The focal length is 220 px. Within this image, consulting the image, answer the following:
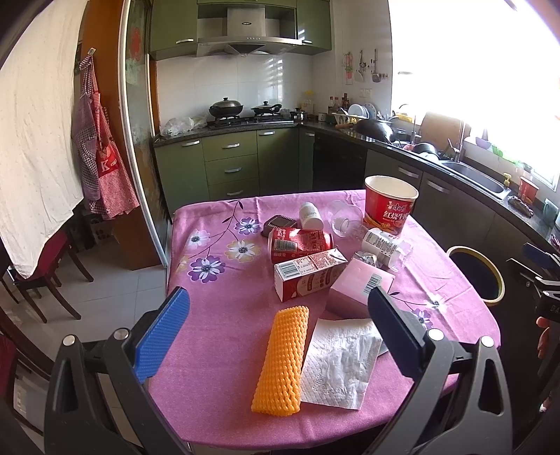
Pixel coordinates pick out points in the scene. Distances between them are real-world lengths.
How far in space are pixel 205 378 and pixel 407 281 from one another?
370mm

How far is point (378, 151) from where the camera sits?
1.040 m

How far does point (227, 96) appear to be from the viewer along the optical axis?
1.862 metres

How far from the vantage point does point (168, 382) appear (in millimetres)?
202

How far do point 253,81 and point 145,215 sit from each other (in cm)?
173.2

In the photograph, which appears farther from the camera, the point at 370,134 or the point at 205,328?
the point at 370,134

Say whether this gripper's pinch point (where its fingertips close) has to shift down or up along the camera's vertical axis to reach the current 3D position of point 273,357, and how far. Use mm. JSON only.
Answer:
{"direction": "down", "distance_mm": 107}

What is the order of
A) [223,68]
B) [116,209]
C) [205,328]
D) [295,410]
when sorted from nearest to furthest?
[295,410]
[205,328]
[116,209]
[223,68]

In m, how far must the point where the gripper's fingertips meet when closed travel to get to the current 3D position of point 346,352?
0.159

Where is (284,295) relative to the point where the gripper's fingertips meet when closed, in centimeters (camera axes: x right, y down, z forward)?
(0.9, 6.5, 18.6)

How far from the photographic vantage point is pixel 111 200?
3.196ft

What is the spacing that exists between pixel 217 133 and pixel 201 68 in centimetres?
87.1

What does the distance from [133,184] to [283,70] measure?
1952 mm

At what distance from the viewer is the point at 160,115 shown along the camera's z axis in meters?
1.703

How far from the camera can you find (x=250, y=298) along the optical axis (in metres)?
0.332

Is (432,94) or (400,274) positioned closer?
(400,274)

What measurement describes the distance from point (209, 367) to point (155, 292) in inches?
48.04

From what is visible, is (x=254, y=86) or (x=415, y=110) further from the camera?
(x=254, y=86)

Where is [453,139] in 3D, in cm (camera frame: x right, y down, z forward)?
(107.1, -55.0, 89.9)

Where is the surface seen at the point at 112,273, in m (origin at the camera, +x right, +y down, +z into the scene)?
(-1.306, 0.346, 1.299)

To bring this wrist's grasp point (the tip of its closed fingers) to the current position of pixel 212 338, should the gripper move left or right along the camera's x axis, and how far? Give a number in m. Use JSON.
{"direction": "left", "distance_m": 0.092}

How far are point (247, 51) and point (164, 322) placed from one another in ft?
7.545

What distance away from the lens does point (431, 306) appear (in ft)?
0.944

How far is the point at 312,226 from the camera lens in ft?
1.503

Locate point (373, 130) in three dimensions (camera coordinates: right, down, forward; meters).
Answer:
(0.597, -0.623, 1.150)

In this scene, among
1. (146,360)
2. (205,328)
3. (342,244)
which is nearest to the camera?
(146,360)

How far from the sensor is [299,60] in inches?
74.25
